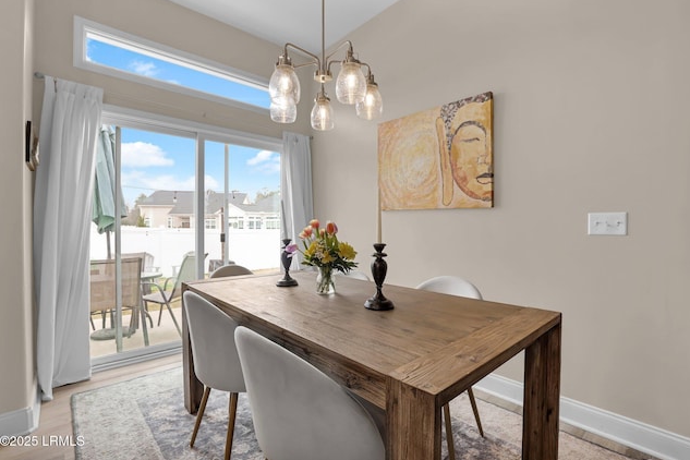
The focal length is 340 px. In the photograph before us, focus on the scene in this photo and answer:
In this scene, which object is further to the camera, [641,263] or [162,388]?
[162,388]

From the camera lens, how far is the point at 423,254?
264cm

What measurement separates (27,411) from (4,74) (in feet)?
5.93

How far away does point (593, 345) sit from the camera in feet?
6.08

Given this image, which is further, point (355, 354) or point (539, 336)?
point (539, 336)

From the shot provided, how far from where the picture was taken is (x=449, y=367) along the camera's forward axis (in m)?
0.85

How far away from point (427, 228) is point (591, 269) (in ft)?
3.52

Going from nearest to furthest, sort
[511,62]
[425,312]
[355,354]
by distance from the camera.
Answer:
1. [355,354]
2. [425,312]
3. [511,62]

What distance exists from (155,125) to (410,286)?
256 cm

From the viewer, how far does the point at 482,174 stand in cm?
225

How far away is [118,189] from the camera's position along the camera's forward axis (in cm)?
278

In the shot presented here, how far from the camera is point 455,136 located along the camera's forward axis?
2392 mm

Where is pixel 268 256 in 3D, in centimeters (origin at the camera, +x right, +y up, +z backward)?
(-84, -29, -371)

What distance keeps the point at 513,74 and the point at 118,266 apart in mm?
3285

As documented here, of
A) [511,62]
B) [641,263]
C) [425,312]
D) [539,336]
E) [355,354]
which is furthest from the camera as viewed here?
[511,62]

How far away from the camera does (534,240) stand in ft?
6.72

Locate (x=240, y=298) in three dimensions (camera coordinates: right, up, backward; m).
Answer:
(-0.52, -0.34, -1.67)

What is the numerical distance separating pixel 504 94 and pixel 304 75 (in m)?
2.46

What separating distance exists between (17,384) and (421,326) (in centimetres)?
220

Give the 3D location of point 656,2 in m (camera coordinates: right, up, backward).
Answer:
(1.51, 1.10, -1.62)

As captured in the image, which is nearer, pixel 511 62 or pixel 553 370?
pixel 553 370

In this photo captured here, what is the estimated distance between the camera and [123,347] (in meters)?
2.82

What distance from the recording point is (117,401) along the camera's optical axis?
2156mm
